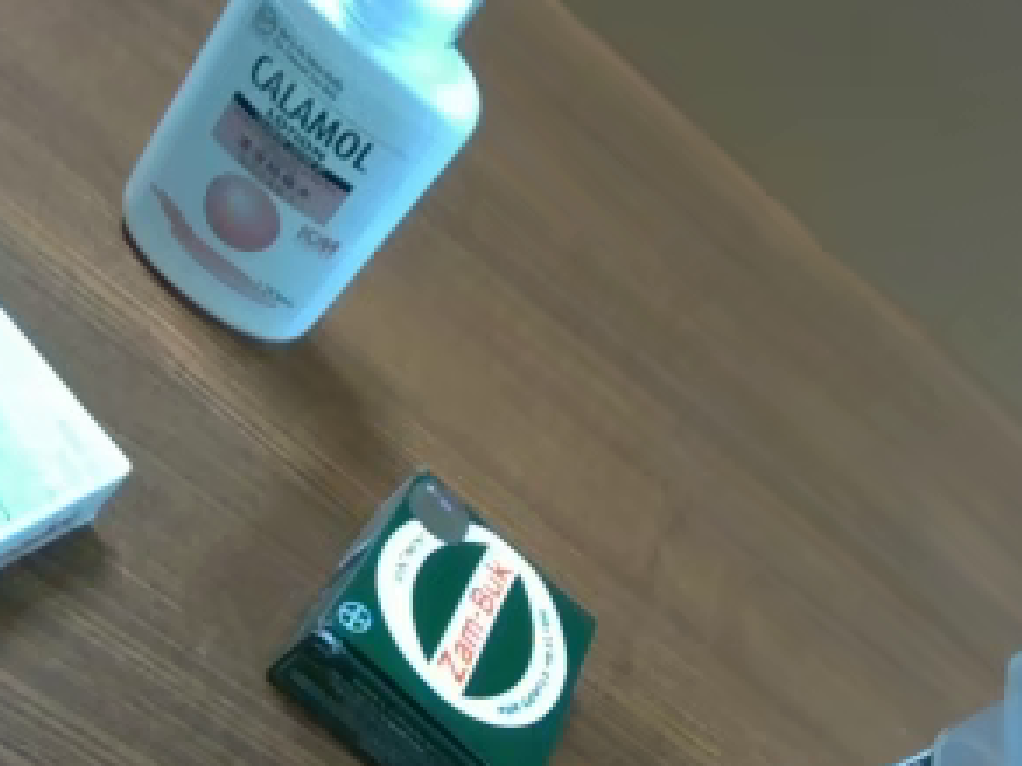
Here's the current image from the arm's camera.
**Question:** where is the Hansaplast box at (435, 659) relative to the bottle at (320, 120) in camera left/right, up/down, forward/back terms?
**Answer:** right: 2.7 cm; down: 12.2 cm; back: 0.8 cm

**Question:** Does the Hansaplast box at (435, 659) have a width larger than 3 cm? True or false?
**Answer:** true

